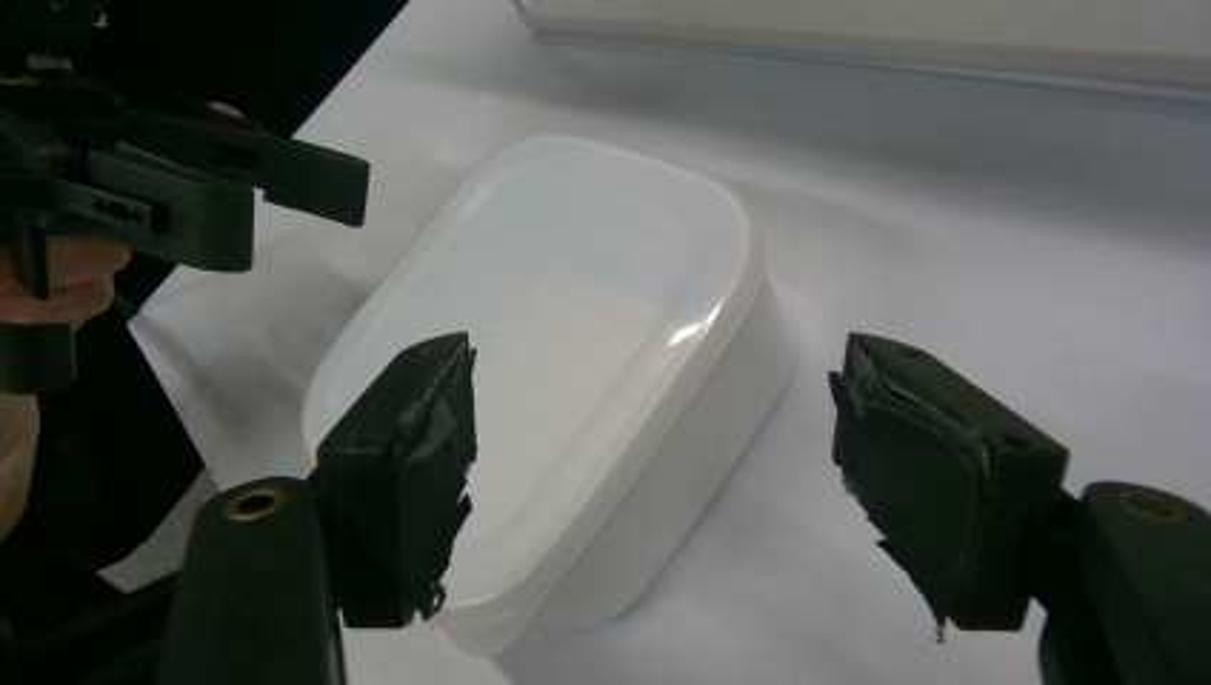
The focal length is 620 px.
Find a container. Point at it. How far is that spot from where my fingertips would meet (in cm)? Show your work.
Where the fingertips would meet: at (653, 378), depth ≈ 11.2 cm
Container: at (572, 355), depth ≈ 14.9 cm
Forward = object depth - fingertip depth = 14.9 - 11.2 = 3.7 cm
Right of the fingertips ≈ -1.6 cm
Down from the fingertips ≈ -0.3 cm
Straight-line distance = √(forward² + right² + down²) = √(3.7² + (-1.6)² + (-0.3)²) = 4.0 cm
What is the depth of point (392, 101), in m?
0.397
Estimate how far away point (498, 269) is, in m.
0.177
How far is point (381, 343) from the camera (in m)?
0.186
